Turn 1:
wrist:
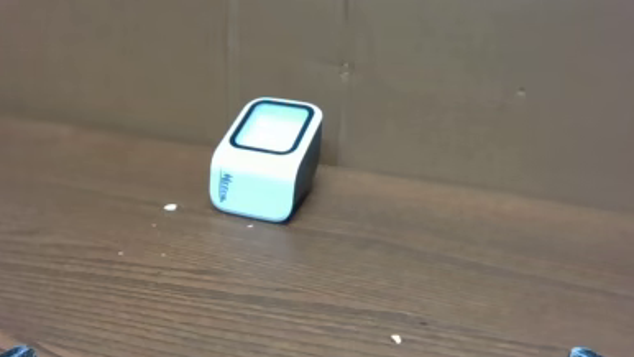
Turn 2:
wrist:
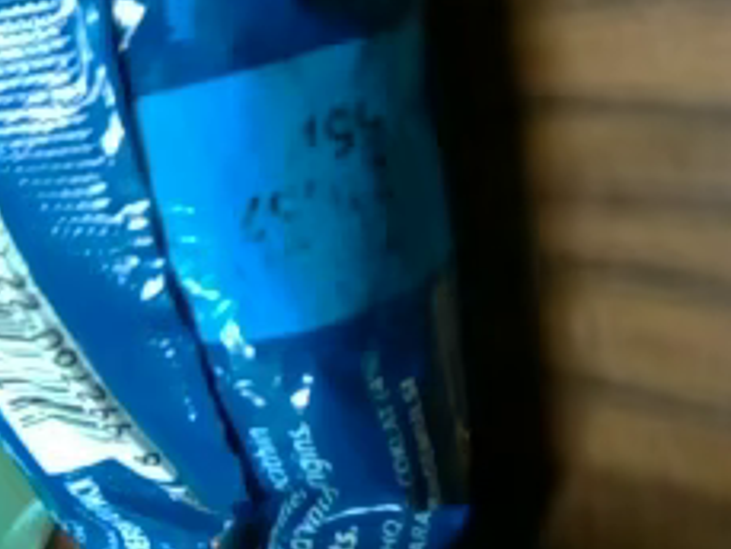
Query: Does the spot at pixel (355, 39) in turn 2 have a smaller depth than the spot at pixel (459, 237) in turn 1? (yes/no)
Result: yes
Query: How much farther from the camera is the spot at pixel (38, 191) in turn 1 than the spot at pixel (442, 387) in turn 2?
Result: 48.6 cm
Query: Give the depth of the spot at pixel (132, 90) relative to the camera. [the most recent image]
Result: ~7.0 cm
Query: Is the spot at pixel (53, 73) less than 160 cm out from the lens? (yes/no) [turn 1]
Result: yes
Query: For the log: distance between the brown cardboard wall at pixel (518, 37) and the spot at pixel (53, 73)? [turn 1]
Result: ~62.0 cm
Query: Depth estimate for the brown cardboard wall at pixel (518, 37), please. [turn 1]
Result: ~55.2 cm
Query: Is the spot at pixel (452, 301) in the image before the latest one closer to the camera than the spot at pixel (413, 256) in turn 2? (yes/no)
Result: no
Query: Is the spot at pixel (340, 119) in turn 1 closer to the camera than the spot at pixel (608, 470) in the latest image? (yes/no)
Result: no
